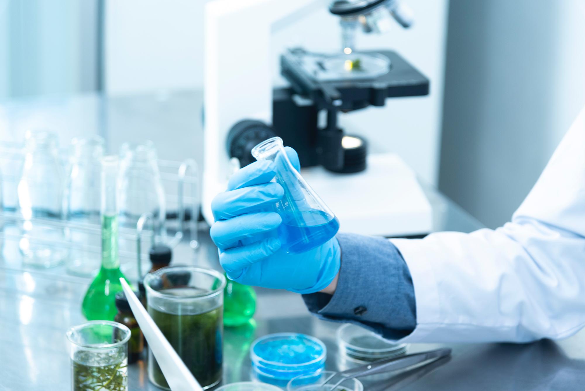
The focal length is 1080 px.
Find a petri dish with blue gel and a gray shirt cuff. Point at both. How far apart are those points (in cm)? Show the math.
Petri dish with blue gel: at (286, 357), depth ≈ 89.5 cm
Gray shirt cuff: at (369, 288), depth ≈ 91.6 cm
Offset across the image ≈ 8.9 cm
Depth offset = 91.6 - 89.5 = 2.1 cm
Straight-line distance = √(offset across the image² + depth offset²) = √(8.9² + 2.1²) = 9.1 cm
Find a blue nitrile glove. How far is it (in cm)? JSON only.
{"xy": [261, 237], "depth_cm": 82.0}
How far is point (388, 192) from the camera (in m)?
1.174
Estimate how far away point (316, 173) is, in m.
1.198
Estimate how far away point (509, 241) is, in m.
0.962
